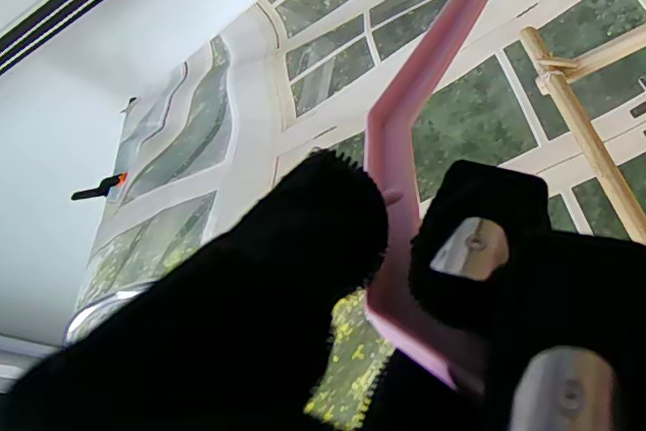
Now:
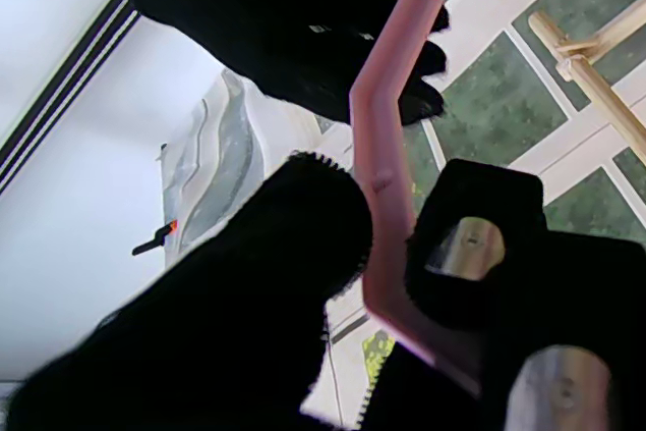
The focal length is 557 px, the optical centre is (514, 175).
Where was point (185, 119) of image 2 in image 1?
[162, 77]
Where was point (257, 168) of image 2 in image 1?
[223, 138]
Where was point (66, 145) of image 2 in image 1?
[33, 76]
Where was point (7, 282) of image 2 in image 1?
out of view
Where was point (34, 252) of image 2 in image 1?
out of view
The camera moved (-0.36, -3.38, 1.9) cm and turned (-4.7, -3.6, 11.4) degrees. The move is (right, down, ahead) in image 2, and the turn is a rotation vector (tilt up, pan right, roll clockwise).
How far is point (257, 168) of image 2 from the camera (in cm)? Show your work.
Same point in image 1: (223, 138)
Lens distortion: small
Without the rotation = (223, 138) rotated by (4.7, 3.6, -11.4) degrees = (259, 147)
Parallax in y = 147 - 168 = -21 px
Pixels from centre = 147 - 175 = -28 px
Depth = (focal length * move down - pixels from centre * move ahead) / parallax = (557 * (-3.38) - (-28) * 1.9) / (-21) = (-1882.66 - (-53.2)) / (-21) = -1829.46 / (-21) = 87.1 cm
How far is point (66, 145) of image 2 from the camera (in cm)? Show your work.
Same point in image 1: (33, 76)
Lens distortion: too large to triangulate
Depth ~ 98.4 cm
